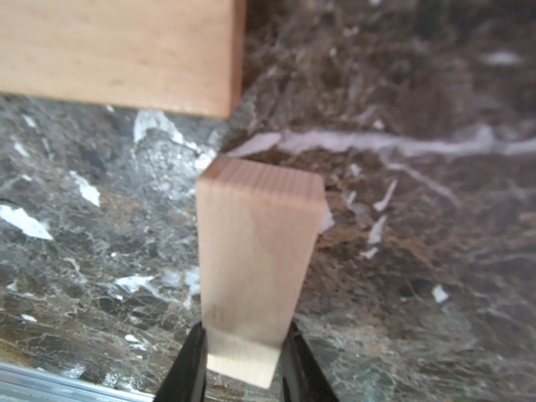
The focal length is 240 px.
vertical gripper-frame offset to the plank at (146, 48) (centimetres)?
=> 9.2 cm up
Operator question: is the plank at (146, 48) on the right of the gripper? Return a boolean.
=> False
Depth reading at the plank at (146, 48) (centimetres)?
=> 4.1 cm
